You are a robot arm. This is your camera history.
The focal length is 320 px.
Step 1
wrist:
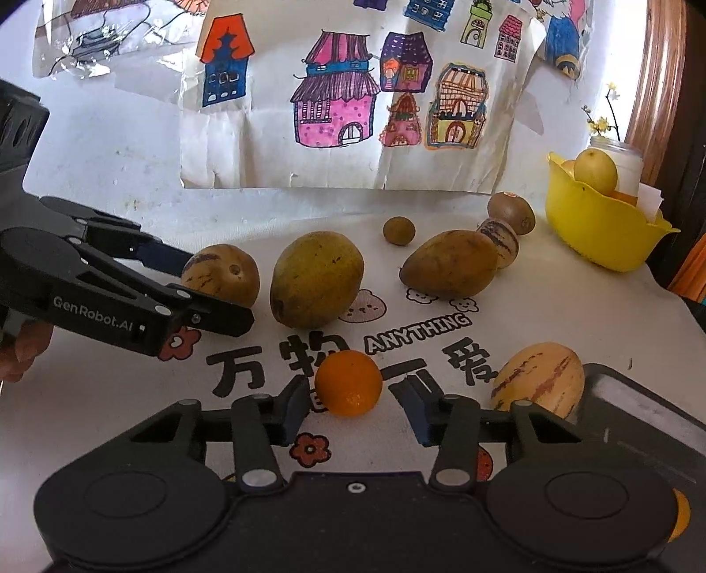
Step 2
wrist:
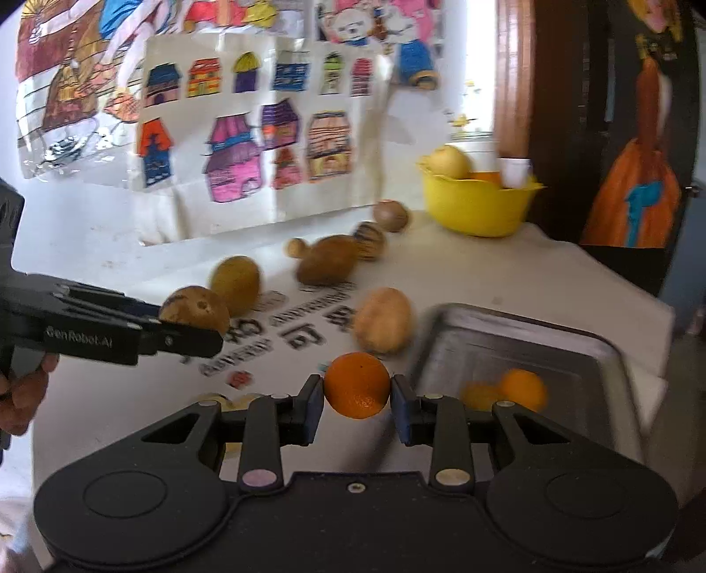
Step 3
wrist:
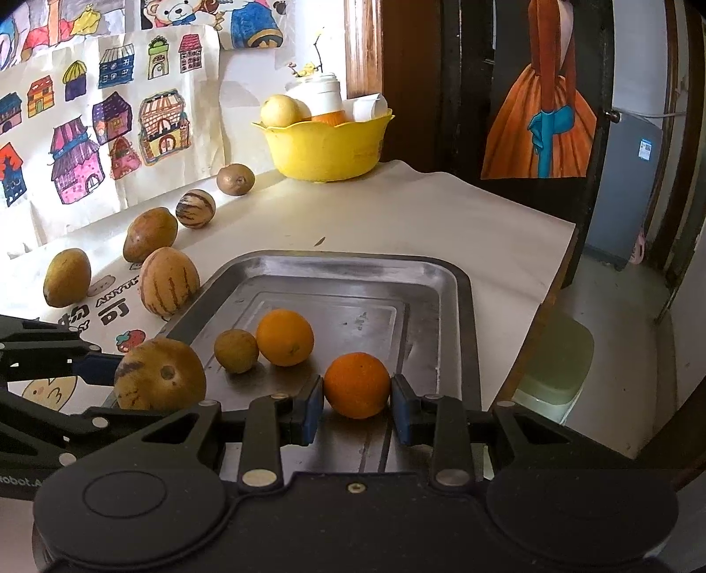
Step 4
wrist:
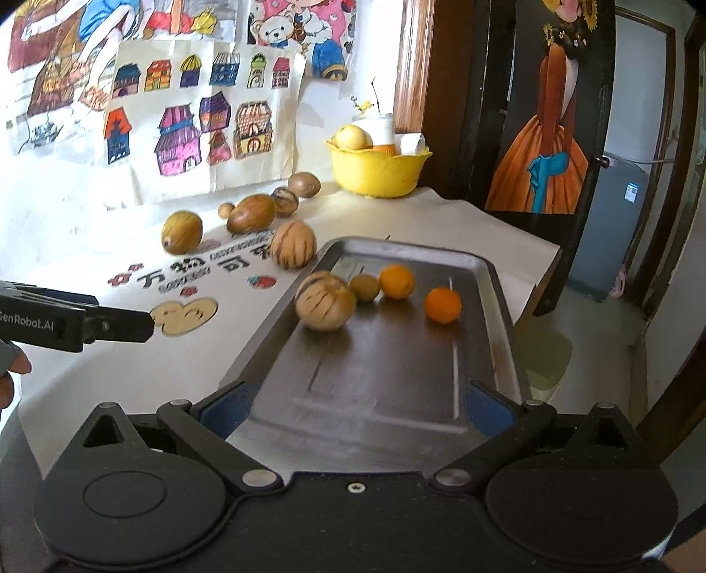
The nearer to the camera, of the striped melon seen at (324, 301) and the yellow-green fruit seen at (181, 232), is the striped melon.
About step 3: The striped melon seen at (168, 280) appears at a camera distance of 21.7 centimeters.
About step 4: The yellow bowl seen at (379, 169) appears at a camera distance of 54.7 centimeters.
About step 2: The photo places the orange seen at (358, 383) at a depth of 14.1 centimeters.
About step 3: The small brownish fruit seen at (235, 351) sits 18.1 centimeters from the camera.
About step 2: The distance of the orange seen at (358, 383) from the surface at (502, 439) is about 7.9 centimeters.
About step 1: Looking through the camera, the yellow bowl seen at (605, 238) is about 30.5 centimeters away.
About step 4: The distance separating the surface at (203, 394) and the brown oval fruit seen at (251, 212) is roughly 27.7 centimeters.
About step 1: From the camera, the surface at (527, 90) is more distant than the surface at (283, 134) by 6.3 centimeters.
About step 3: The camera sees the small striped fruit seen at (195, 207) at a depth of 34.4 centimeters.
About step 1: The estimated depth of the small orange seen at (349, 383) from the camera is 15.2 centimeters.
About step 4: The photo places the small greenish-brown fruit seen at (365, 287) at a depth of 30.8 centimeters.
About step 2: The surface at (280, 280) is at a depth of 37.2 centimeters.
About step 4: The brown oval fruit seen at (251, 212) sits 41.1 centimeters from the camera.
